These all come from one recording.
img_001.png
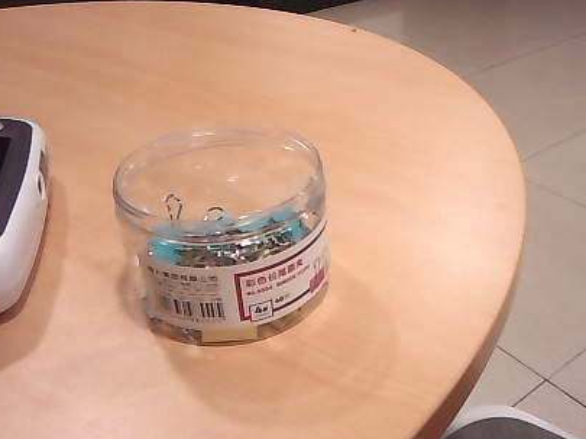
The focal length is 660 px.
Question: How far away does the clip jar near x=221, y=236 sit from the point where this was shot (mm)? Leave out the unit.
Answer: 285

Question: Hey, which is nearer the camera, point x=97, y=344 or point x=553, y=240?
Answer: point x=97, y=344

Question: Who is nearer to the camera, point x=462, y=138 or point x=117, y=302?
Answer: point x=117, y=302

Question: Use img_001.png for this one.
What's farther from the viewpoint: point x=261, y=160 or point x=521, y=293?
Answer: point x=521, y=293

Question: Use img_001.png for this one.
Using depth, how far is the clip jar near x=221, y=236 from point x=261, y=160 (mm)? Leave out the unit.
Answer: 71

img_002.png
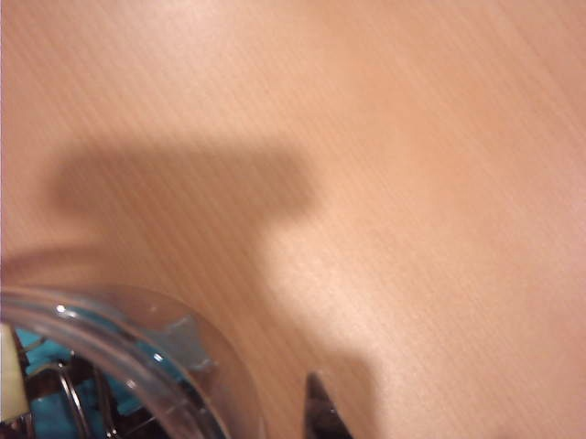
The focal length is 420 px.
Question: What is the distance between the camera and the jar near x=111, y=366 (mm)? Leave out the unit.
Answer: 112

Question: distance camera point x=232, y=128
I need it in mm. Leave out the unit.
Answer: 133

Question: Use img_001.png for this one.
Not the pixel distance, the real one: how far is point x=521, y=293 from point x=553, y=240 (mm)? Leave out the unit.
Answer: 226

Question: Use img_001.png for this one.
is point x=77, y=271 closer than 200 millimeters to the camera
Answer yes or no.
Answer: No.

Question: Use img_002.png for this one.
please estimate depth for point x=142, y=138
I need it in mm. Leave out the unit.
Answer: 131

